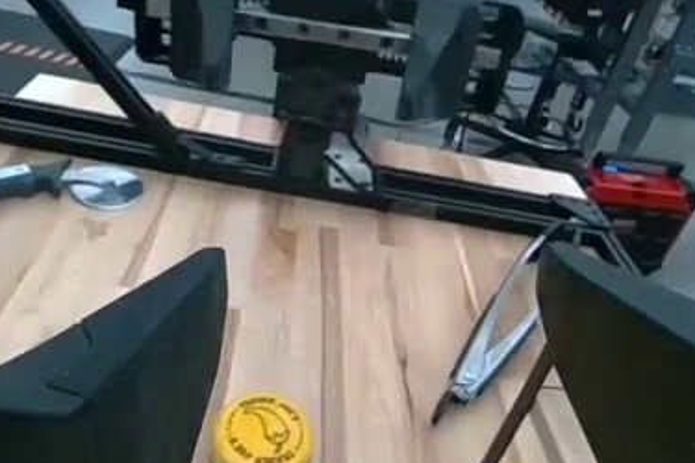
fingertips → the yellow jar: 21 cm.
